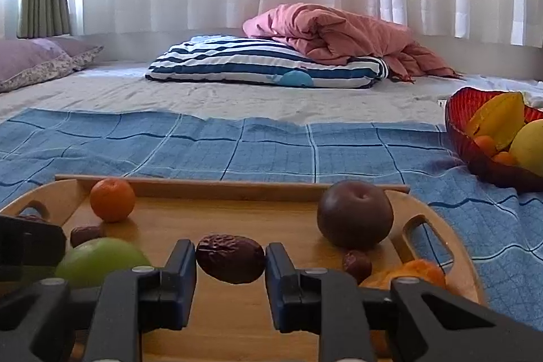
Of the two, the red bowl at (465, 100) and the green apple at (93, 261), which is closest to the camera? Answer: The green apple
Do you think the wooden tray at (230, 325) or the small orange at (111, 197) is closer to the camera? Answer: The wooden tray
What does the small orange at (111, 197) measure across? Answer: 4.2 cm
